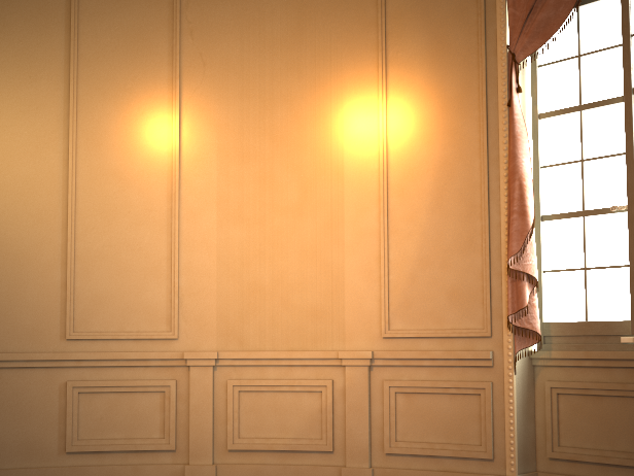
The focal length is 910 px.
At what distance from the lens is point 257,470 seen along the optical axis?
226 inches

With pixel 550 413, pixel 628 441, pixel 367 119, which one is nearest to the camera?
pixel 628 441

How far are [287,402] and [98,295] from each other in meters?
1.40

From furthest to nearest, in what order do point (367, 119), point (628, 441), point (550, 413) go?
1. point (367, 119)
2. point (550, 413)
3. point (628, 441)

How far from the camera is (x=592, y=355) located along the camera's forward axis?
5.13m

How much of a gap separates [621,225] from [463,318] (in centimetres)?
105

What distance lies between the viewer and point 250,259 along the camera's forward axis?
19.4 ft

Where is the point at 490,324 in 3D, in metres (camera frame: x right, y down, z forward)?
(1.01, 0.50, 5.33)

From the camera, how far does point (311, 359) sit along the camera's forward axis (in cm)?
576

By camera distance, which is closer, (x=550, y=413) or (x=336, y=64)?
(x=550, y=413)

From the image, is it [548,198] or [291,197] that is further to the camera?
[291,197]

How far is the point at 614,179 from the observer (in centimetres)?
516

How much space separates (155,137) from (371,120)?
142 centimetres

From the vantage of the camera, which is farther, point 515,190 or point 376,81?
point 376,81

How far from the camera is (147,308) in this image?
5.90 meters

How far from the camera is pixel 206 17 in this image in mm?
6128

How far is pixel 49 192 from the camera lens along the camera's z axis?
5877mm

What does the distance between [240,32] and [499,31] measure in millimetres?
1715

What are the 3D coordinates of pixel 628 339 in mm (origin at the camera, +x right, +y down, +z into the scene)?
(1709, 557, 4991)

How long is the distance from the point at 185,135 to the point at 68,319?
1.41m

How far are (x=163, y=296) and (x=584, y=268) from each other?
2631 mm

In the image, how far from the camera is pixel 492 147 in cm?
545

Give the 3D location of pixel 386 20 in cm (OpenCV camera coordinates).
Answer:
(44, -139, 587)
